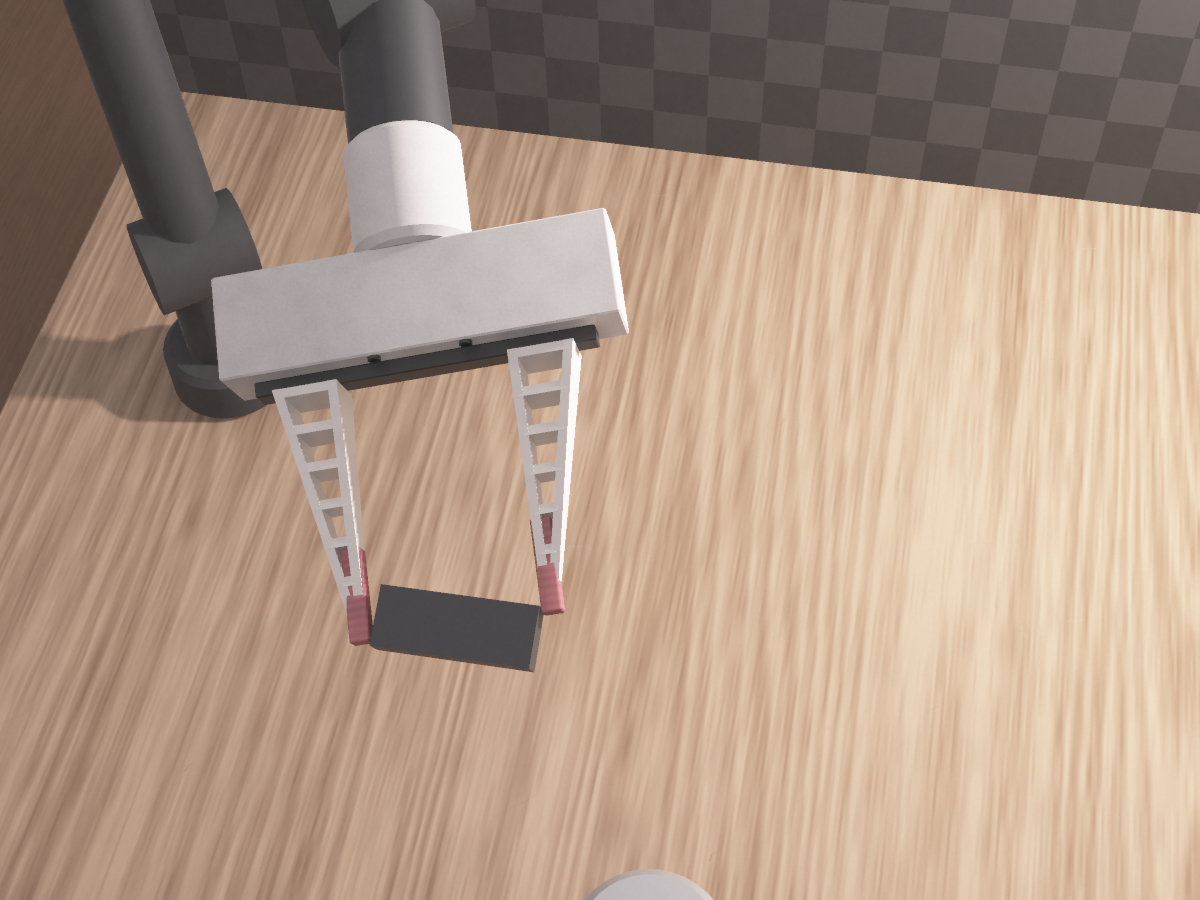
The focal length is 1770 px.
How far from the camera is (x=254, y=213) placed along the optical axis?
3.659 feet

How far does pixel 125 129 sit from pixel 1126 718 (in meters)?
0.584

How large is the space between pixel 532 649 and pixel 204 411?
458mm

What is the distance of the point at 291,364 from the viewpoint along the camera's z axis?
0.641m

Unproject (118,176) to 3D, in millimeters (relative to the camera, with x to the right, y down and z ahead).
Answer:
(-309, -175, 1137)

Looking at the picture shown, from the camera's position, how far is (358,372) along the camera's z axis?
64.6 centimetres

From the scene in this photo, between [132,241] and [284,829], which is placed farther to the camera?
[132,241]

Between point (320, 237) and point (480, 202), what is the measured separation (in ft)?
0.336

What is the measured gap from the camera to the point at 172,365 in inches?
39.44

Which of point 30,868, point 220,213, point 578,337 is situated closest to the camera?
point 578,337

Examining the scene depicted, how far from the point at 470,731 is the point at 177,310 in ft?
0.908

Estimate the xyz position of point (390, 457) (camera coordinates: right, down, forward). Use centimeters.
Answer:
(-11.9, 0.4, 100.2)

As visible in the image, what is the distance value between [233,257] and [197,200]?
0.036 m

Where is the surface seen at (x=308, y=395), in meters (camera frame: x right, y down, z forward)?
(-0.106, -0.020, 0.643)

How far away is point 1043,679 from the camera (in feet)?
2.990

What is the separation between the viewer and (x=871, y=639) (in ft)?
3.042

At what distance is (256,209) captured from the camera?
1117 mm

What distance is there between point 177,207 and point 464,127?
0.950ft

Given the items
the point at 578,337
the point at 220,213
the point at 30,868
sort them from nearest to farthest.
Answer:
the point at 578,337 < the point at 30,868 < the point at 220,213

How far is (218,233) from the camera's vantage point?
3.050ft

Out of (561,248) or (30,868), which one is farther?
(30,868)

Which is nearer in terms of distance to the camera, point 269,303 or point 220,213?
point 269,303

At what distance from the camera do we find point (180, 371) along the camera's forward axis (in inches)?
39.30
